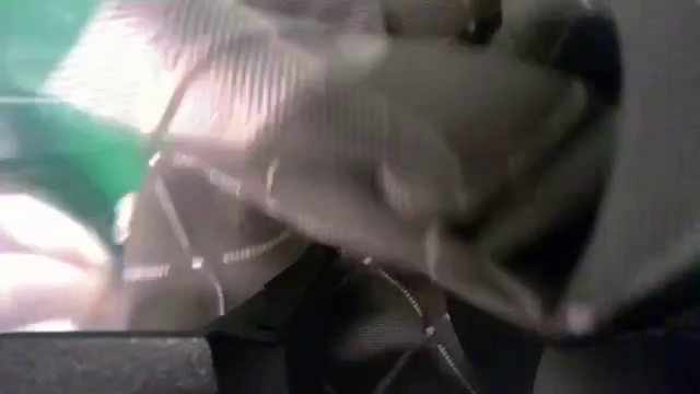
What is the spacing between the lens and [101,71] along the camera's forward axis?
4.39 inches

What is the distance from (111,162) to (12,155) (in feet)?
0.12

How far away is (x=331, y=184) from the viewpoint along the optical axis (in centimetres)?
10.3

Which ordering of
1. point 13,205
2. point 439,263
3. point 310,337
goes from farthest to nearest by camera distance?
point 13,205 → point 439,263 → point 310,337

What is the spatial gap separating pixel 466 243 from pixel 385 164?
32 mm

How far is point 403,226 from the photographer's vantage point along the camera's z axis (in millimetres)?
101

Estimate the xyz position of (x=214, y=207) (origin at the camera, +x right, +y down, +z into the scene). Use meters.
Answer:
(-0.044, 0.002, 0.113)

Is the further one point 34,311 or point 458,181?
point 34,311

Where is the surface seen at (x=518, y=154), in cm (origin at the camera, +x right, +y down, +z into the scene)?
(4.7, -1.3, 10.0)

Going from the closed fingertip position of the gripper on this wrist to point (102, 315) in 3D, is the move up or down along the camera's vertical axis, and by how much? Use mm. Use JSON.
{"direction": "down", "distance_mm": 24}

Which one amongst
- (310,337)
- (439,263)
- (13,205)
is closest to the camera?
(310,337)

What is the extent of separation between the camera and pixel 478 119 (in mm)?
99

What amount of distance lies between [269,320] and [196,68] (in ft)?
0.27

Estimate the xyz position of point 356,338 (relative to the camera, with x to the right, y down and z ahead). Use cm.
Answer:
(0.1, 4.4, 11.2)

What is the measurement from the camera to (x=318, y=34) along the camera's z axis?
10.3cm

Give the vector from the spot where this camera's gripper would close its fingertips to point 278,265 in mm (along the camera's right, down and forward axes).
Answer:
(-34, 2, 3)

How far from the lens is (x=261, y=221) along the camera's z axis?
0.367ft

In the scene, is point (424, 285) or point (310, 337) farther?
point (424, 285)

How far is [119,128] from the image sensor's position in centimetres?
11.8

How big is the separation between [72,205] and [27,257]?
0.03 meters

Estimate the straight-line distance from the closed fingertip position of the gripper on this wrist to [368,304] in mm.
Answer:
15

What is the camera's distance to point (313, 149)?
4.08 inches

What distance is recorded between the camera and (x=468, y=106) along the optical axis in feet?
0.32

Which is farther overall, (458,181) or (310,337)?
(458,181)

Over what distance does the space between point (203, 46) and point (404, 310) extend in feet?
0.33

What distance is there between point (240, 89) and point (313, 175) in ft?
0.11

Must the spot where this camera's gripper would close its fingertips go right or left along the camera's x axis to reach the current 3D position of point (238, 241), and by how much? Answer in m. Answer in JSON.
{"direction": "left", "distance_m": 0.047}
